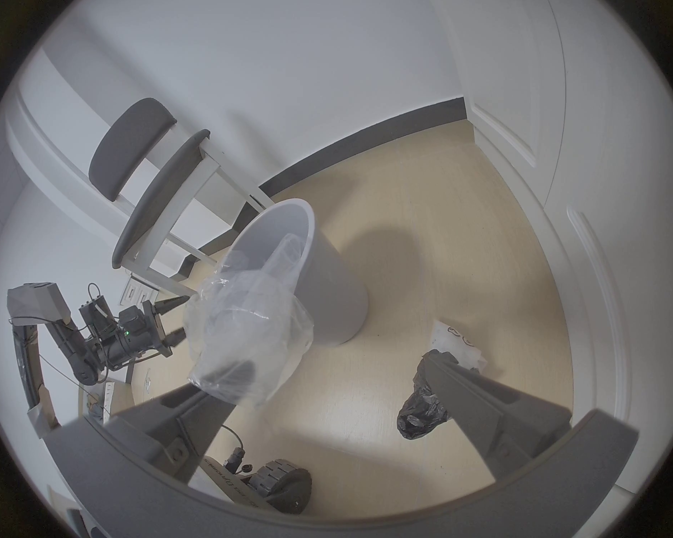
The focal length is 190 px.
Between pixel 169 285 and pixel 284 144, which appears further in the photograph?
pixel 284 144

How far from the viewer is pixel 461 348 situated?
0.736 feet

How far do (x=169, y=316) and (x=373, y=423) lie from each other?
169.1 centimetres

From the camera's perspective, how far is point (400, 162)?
0.57 meters

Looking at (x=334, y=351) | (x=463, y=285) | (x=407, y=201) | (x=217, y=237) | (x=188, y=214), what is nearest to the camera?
(x=463, y=285)

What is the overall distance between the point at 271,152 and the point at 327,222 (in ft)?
1.70

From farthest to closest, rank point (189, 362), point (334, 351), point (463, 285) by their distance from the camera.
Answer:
point (189, 362)
point (334, 351)
point (463, 285)

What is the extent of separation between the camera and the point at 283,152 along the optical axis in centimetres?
77.3

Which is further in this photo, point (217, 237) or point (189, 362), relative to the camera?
point (217, 237)

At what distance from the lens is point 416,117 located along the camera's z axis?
22.24 inches

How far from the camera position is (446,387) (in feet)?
0.22

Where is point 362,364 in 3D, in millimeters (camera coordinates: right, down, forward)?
(52, 188, 338)

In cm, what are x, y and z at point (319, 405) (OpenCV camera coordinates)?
(-3.6, 28.6, 33.5)

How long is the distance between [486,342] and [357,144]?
0.82 metres

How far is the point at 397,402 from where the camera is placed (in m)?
0.27

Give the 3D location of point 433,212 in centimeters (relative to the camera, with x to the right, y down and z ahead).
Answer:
(24.0, -14.0, 41.7)

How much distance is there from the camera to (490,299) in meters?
0.27

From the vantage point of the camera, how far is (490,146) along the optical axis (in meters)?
0.34

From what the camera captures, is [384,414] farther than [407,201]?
No

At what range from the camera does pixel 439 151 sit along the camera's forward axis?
0.51 meters

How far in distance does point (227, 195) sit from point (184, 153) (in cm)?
63.2

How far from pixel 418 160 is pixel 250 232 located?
560 millimetres

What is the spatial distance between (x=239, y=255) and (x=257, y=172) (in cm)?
74.6
